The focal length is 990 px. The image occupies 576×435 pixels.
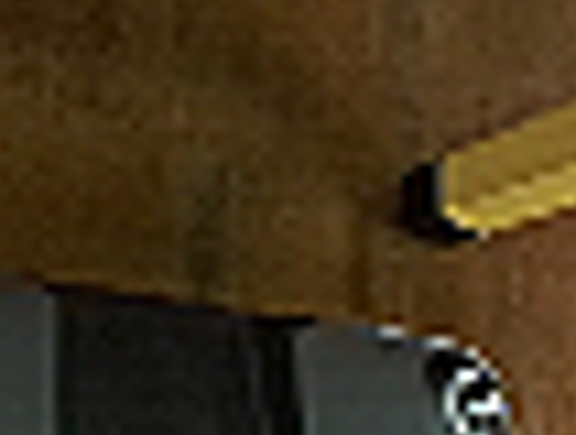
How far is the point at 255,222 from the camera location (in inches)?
43.30

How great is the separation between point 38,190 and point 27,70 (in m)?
0.12

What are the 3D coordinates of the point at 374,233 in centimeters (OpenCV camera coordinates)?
(10.5, 2.0, 121.5)

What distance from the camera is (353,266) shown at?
1178mm

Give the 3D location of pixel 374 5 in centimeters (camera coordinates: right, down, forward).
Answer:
(11.6, -28.5, 132.5)

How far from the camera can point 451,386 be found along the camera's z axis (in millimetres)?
803

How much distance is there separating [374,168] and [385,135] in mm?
53

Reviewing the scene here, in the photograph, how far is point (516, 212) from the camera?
1152mm

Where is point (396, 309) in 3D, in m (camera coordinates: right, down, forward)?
(0.131, 0.112, 1.206)

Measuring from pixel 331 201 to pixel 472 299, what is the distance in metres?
0.25

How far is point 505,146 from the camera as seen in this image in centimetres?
112.3

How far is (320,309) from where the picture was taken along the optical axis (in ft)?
3.70

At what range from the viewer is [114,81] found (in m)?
1.03

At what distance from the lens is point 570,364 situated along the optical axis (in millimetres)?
1393

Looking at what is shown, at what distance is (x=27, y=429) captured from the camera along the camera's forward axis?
0.58 meters

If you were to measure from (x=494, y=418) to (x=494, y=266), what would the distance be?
535 mm

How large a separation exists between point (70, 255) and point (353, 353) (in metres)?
0.33

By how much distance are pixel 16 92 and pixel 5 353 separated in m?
0.43
